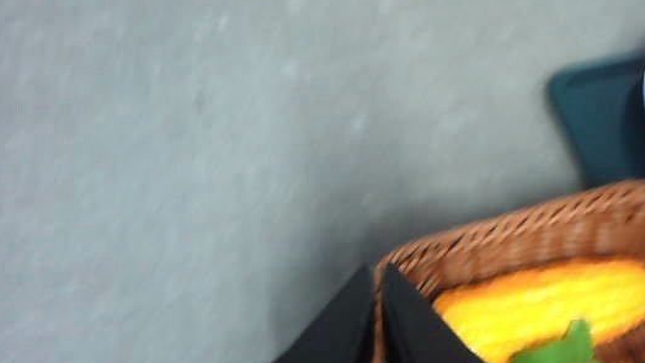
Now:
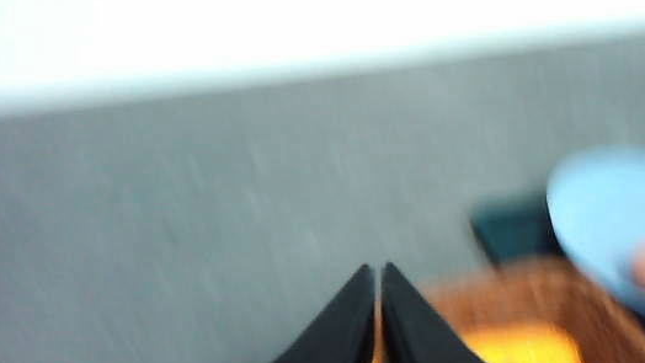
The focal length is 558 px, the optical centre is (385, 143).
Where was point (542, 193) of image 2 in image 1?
[638, 56]
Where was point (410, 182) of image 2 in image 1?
[476, 43]
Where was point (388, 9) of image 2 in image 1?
out of view
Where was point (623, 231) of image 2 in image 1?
out of view
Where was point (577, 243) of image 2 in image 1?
out of view
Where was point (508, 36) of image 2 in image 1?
out of view
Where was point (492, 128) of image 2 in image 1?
out of view
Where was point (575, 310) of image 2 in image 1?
out of view
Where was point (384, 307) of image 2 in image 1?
on the gripper
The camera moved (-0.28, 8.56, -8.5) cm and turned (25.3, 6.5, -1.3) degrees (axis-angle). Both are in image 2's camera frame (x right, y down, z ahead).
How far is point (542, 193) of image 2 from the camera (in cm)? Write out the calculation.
In image 1: (638, 56)
Lens distortion: small
Without the rotation = (638, 56) rotated by (-25.3, -6.5, 1.3) degrees = (570, 311)
Shift in y = 311 - 193 = 118 px
Pixels from centre = 311 - 143 = 168 px
Depth = (focal length · move down - pixels from centre · move ahead) / shift = (558 · 8.56 - 168 · (-8.5)) / 118 = (4776.48 - (-1428)) / 118 = 6204.48 / 118 = 52.6 cm
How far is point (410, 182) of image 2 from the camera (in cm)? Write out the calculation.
In image 1: (476, 43)
Lens distortion: small
Without the rotation = (476, 43) rotated by (-25.3, -6.5, 1.3) degrees = (411, 295)
Shift in y = 295 - 182 = 113 px
Pixels from centre = 295 - 143 = 152 px
Depth = (focal length · move down - pixels from centre · move ahead) / shift = (558 · 8.56 - 152 · (-8.5)) / 113 = (4776.48 - (-1292)) / 113 = 6068.48 / 113 = 53.7 cm
